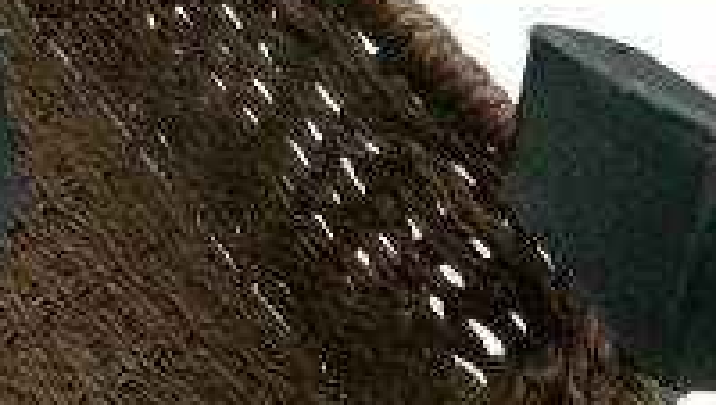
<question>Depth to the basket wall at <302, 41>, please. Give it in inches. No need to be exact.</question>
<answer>6</answer>
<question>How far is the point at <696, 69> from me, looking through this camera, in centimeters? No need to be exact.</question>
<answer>32</answer>
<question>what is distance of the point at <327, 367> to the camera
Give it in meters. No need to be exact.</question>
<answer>0.22</answer>
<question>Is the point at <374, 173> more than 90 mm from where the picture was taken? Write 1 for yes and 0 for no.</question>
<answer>1</answer>
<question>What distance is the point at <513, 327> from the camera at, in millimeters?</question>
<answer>146</answer>
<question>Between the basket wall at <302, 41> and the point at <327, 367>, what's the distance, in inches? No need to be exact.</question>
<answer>4</answer>
